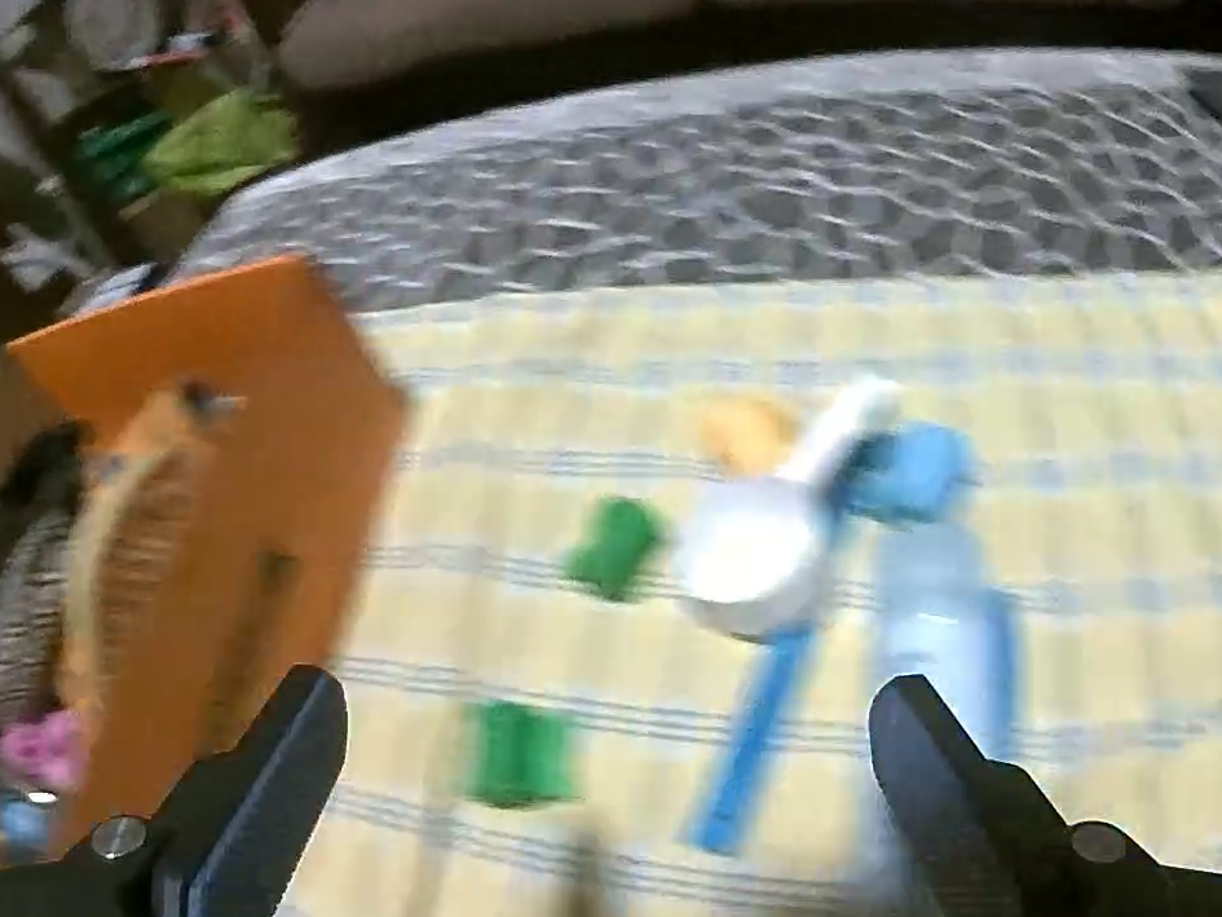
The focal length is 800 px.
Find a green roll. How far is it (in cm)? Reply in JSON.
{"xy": [517, 755], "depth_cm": 21.3}
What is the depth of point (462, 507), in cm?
29.0
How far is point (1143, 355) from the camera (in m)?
0.246
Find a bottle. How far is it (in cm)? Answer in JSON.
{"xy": [945, 624], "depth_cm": 18.4}
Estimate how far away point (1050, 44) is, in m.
0.703
